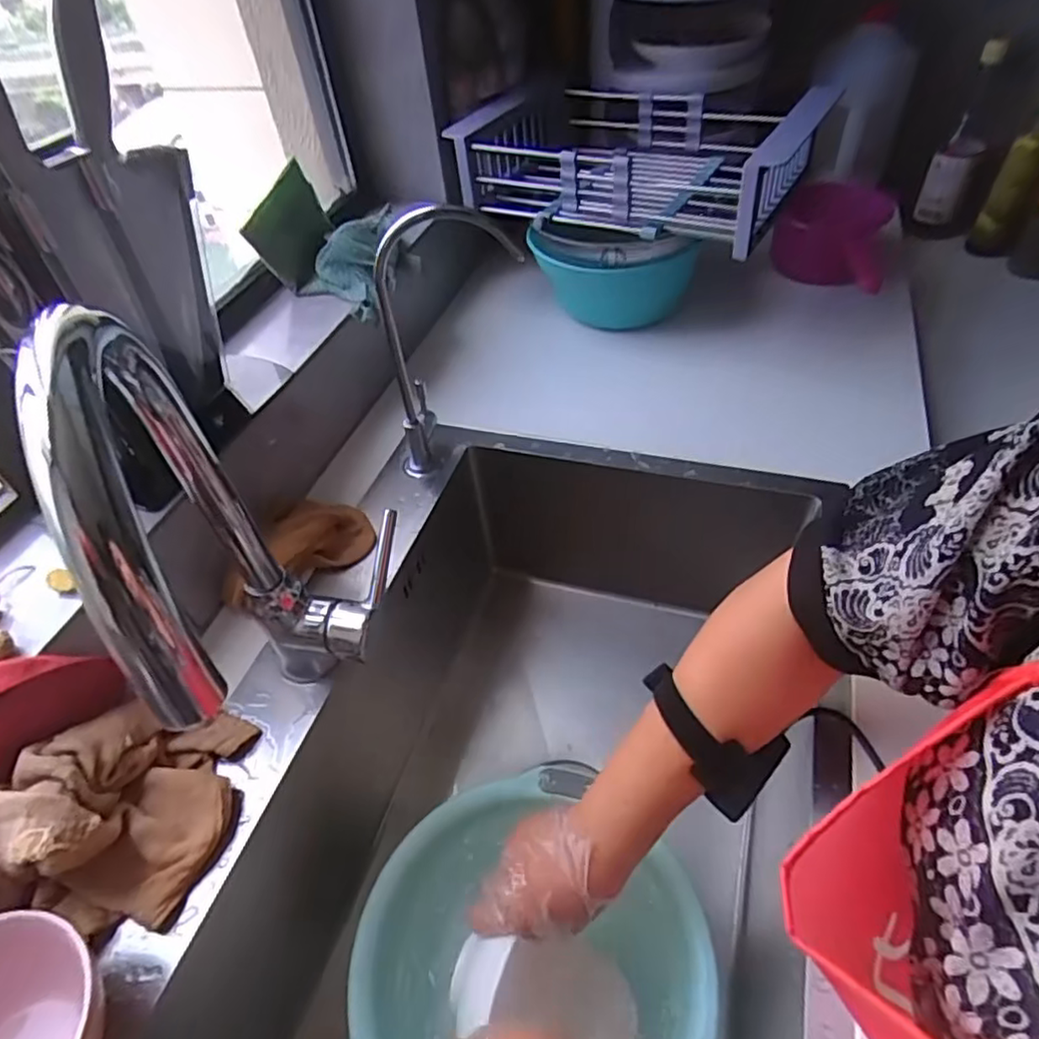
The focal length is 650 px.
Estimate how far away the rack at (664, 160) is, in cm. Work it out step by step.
Edge pixels: (443, 136), (813, 144)
Actual size ~ 42.1 cm
Apparent size = sqrt((813 - 443)**2 + (144 - 136)**2) = 370 px
Depth = focal length * actual size / apparent size = 650 * 42.1 / 370 = 74.0 cm
